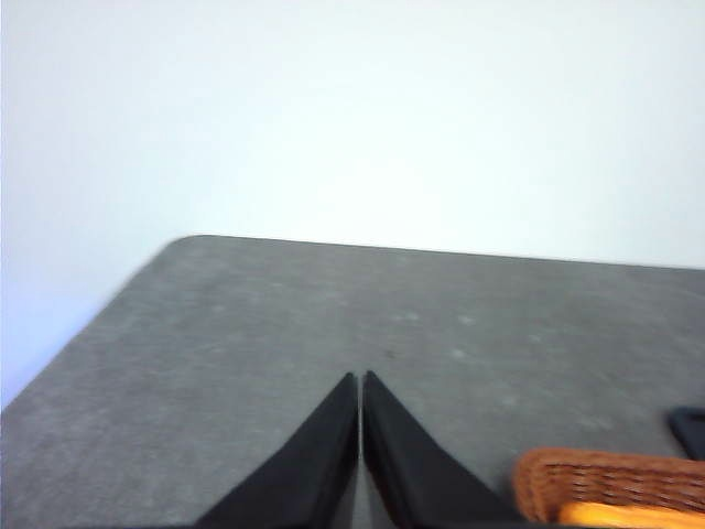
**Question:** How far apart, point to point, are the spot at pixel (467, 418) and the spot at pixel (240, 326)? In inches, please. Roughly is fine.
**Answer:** 11

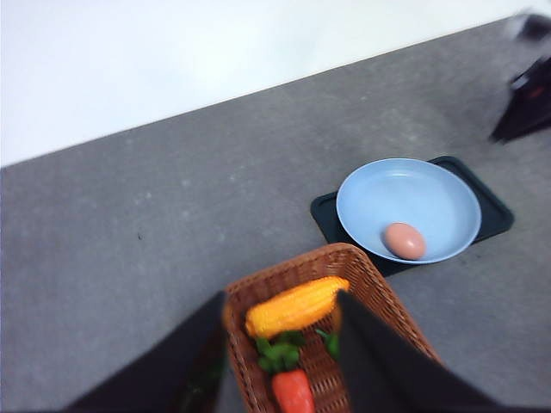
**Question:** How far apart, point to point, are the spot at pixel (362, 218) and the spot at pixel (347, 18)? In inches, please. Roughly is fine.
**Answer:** 18

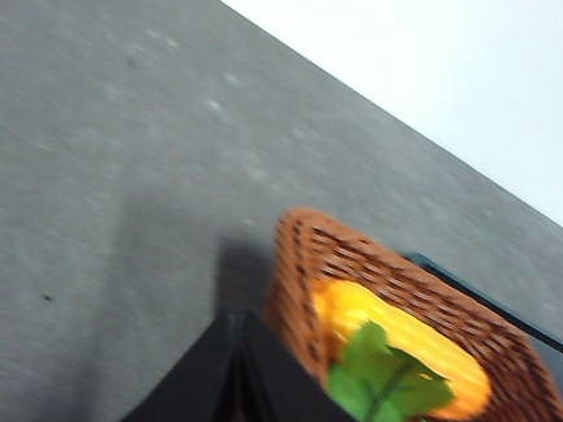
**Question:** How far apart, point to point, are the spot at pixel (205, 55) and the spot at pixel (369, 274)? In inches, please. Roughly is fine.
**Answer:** 12

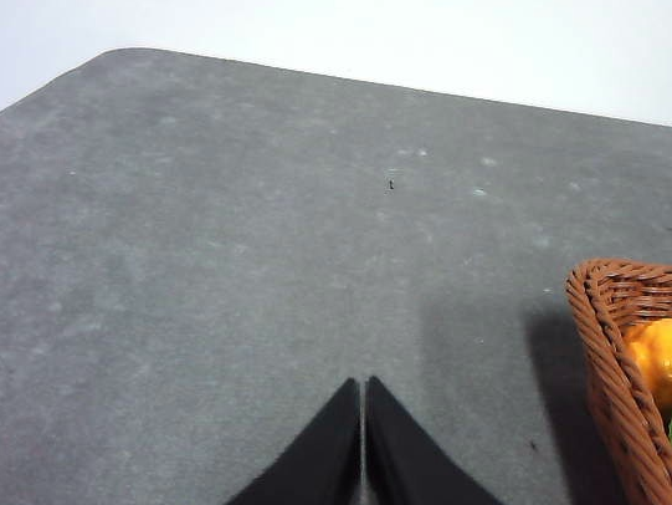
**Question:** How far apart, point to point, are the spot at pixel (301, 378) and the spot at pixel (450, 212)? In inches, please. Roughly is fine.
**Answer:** 9

